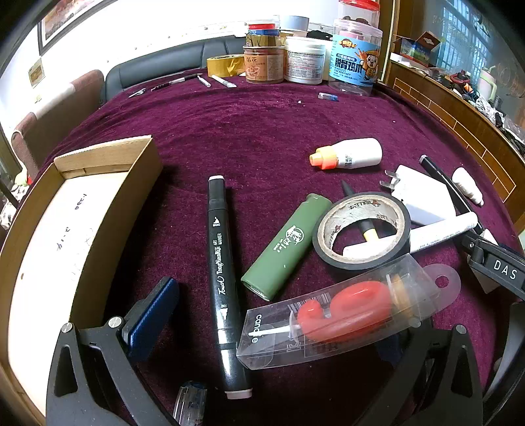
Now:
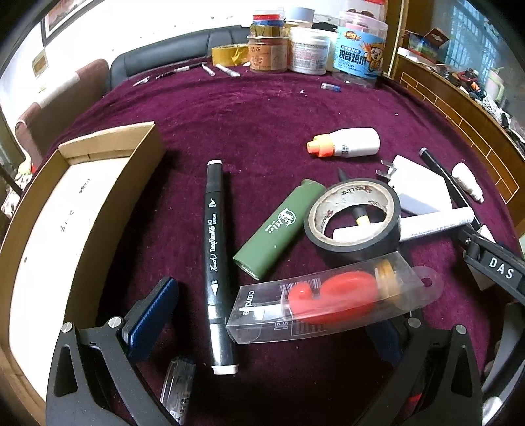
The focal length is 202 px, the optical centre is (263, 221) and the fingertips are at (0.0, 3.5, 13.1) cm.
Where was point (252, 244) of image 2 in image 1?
[260, 264]
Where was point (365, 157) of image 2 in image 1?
[367, 168]
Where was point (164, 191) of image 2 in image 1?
[164, 208]
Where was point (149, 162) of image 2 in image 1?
[147, 177]
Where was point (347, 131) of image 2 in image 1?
[350, 142]
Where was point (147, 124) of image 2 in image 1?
[144, 137]
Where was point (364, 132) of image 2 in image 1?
[367, 143]
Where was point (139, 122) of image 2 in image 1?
[136, 136]
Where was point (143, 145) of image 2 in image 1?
[141, 159]
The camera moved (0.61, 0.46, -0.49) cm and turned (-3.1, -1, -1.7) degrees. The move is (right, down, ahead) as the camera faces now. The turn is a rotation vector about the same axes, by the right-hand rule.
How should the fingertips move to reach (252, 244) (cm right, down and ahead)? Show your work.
In image 1: (260, 264)
Lens distortion: small
Corrected for the turn = (260, 264) rotated by (3.1, 1, 1.7) degrees = (262, 253)
Disparity in x = 262 - 252 = 10 px
Pixels from centre = 262 - 263 = -1 px
Depth = (focal length * move right - pixels from centre * move ahead) / disparity = (202 * 0.61 - (-1) * (-0.49)) / 10 = (123.22 - 0.49) / 10 = 122.73 / 10 = 12.3 cm
Right of the camera = (x - centre x) * depth / focal length = (252 - 263) * 12.3 / 202 = -0.7 cm
Down from the camera = (y - centre y) * depth / focal length = (244 - 221) * 12.3 / 202 = 1.4 cm
From the fingertips = (right, down, depth) - fingertips = (-0.7, 1.4, 12.3) - (0.0, 3.5, 13.1) = (-0.7, -2.1, -0.8) cm
Is that point where the fingertips would close? no
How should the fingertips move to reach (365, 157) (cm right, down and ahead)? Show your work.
In image 1: (367, 168)
Lens distortion: large, but it mostly cancels out here
Corrected for the turn = (367, 168) rotated by (3.1, 1, 1.7) degrees = (375, 159)
Disparity in x = 375 - 365 = 10 px
Pixels from centre = 375 - 263 = 112 px
Depth = (focal length * move right - pixels from centre * move ahead) / disparity = (202 * 0.61 - 112 * (-0.49)) / 10 = (123.22 - (-54.88)) / 10 = 178.1 / 10 = 17.8 cm
Right of the camera ~ 10.3 cm
Down from the camera ~ -6.4 cm
From the fingertips = (right, down, depth) - fingertips = (10.3, -6.4, 17.8) - (0.0, 3.5, 13.1) = (10.3, -9.9, 4.7) cm
Is that point where the fingertips would close? no
